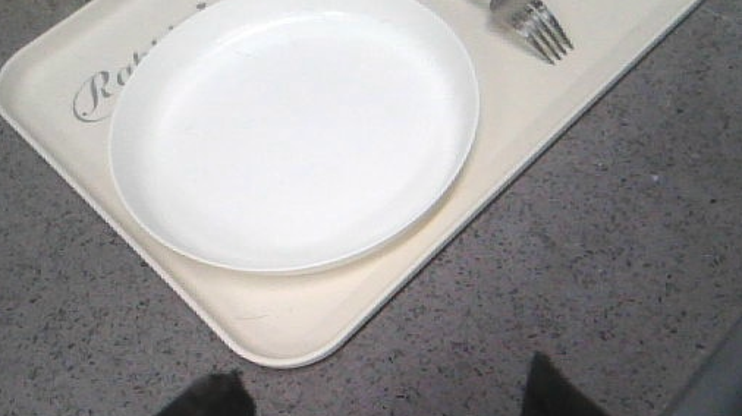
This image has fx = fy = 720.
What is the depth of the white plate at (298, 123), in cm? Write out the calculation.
Actual size ~ 18.3 cm
Opposite edges: (112, 125), (475, 125)
Size in pixels = 475 - 112 = 363 px
Distance = focal length * actual size / size in pixels = 720 * 18.3 / 363 = 36.3 cm
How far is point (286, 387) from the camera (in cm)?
30.6
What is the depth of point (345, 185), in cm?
35.0
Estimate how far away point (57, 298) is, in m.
0.342
